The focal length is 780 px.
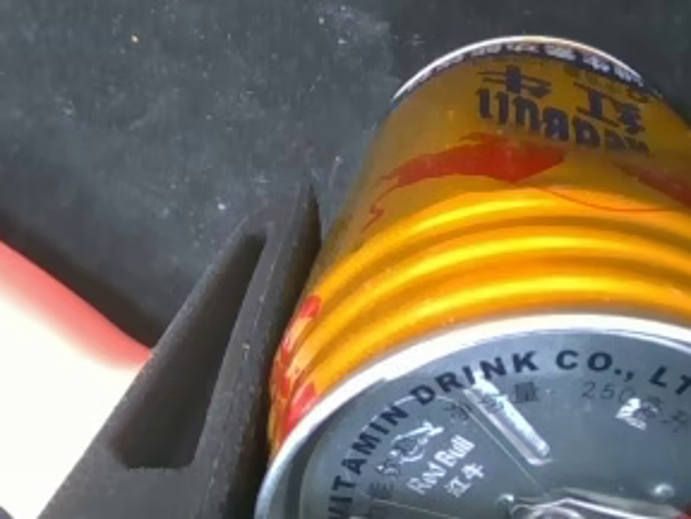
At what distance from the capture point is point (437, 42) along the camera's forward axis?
0.428 ft

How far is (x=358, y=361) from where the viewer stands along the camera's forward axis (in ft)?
0.266

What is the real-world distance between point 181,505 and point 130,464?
0.036 ft

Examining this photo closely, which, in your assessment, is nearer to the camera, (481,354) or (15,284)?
(481,354)

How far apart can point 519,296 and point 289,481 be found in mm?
32

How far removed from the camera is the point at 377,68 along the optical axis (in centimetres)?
13.5

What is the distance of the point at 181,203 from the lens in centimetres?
15.5

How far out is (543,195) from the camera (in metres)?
0.088

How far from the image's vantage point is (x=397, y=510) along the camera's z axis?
86 mm

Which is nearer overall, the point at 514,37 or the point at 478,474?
the point at 478,474

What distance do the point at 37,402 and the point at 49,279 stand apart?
27 millimetres

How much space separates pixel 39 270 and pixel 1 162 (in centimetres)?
2.3

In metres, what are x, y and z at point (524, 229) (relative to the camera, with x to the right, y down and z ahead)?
(0.020, -0.003, 0.084)

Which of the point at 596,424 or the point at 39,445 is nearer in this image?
the point at 596,424

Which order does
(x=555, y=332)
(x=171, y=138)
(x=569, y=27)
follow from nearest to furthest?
(x=555, y=332) → (x=569, y=27) → (x=171, y=138)

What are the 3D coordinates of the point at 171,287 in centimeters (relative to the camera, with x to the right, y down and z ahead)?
(-3.4, 0.6, 16.4)

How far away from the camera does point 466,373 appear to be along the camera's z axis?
7.7 centimetres

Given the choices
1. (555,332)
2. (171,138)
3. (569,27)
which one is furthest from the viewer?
(171,138)

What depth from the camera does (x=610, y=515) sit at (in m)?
0.080

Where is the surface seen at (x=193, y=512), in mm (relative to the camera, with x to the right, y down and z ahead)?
(-15, 25, 81)

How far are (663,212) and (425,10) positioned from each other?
0.198 ft

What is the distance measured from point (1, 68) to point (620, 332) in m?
0.121

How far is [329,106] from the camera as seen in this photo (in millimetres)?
140
